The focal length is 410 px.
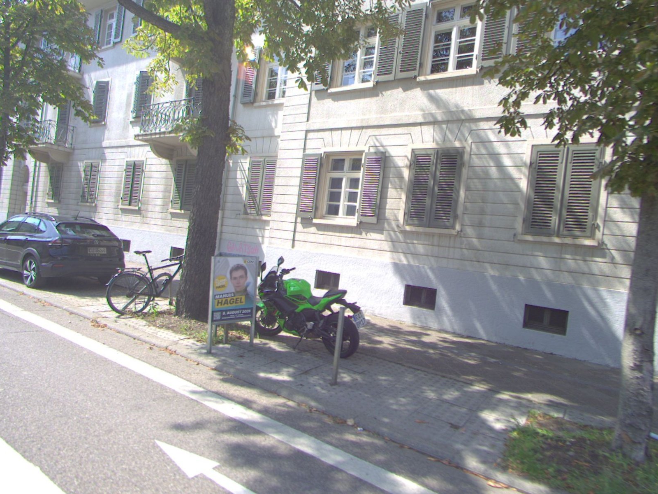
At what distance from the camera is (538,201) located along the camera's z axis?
762 cm

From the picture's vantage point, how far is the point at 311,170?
10855 mm

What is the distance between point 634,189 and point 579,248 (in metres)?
4.29

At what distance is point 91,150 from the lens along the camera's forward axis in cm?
1841

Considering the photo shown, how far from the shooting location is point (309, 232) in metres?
10.8

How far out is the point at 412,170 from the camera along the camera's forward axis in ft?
30.1

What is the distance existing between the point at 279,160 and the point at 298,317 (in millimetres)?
6661

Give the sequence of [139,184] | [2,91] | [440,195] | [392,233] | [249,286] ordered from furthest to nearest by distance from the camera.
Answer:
[139,184], [2,91], [392,233], [440,195], [249,286]

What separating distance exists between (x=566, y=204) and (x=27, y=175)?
25.9 meters

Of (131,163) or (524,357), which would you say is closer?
(524,357)

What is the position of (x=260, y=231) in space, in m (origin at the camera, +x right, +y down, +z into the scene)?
(-2.01, -0.42, 12.21)

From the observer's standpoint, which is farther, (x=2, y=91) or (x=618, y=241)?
(x=2, y=91)

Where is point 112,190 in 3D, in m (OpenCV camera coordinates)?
(-8.81, -2.18, 17.25)

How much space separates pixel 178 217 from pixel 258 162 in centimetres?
396

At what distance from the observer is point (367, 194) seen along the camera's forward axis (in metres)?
9.77

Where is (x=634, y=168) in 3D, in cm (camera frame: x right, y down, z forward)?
(257, -64, 327)

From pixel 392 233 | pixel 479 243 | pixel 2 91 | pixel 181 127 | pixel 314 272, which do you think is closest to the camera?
pixel 181 127

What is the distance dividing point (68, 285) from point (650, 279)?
1074 centimetres

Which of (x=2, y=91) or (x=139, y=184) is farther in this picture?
(x=139, y=184)

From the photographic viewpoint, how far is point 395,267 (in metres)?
9.22

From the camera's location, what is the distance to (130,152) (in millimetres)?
16653

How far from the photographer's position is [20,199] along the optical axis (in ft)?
73.9

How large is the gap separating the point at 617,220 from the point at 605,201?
0.38 meters
